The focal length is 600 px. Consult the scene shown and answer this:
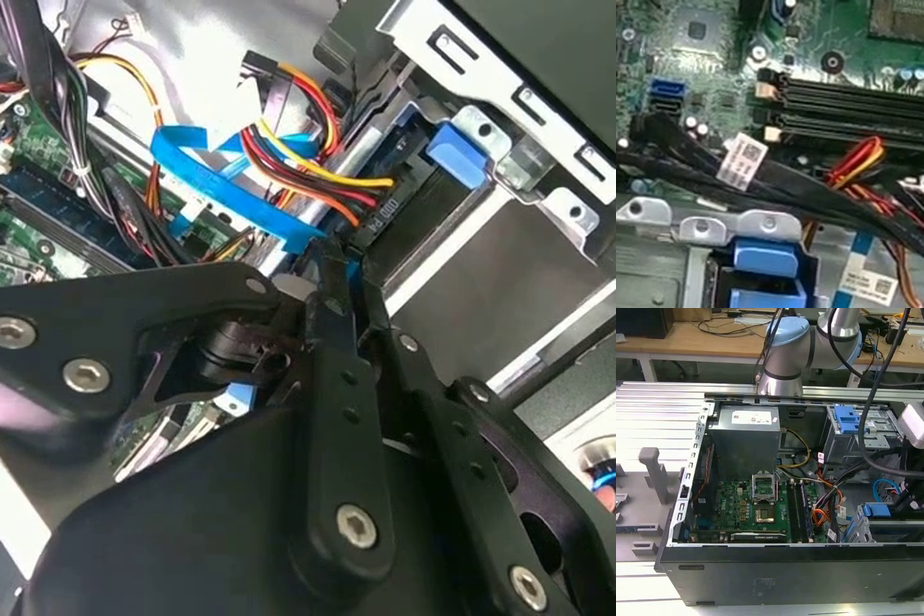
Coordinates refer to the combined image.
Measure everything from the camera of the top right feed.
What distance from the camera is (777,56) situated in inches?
12.55

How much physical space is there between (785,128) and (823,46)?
5.2 cm

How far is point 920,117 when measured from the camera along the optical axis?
1.040 feet

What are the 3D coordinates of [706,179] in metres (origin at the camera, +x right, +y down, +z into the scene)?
(-0.026, 0.011, 0.242)

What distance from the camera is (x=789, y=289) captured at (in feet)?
0.553

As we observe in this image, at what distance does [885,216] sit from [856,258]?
0.081 feet

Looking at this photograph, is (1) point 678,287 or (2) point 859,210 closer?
(2) point 859,210

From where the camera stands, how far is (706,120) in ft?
1.010

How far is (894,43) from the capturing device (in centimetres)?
33.0

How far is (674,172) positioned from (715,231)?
9.0 cm

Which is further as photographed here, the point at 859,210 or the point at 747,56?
the point at 747,56

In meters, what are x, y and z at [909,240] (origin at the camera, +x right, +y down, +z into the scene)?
(0.058, 0.037, 0.254)

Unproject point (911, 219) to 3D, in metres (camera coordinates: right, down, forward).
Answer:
(0.060, 0.028, 0.261)

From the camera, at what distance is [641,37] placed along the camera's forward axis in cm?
30.9

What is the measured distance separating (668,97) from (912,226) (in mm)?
133

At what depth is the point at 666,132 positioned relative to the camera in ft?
0.823

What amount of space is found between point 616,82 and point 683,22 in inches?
1.82

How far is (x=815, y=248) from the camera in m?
0.310

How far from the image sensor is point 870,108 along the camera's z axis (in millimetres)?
313

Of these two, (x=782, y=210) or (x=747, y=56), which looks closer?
(x=782, y=210)

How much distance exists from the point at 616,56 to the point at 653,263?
0.106 metres
